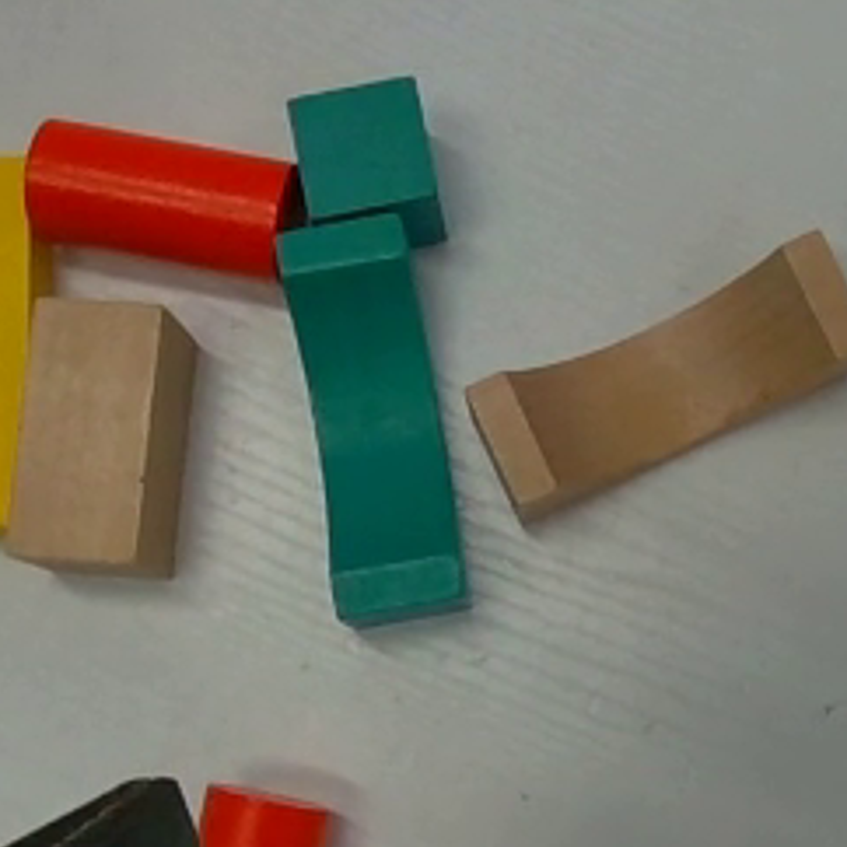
1. Always grabbing the rightmost remaining item in view, which of the red cylinder located at (124, 190) or the teal cube located at (362, 138) gets picked second? Format: JSON
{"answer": "the red cylinder"}
2. Would the red cylinder located at (124, 190) have to move leftward in the picture to reach its centre? Format: JSON
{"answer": "no"}
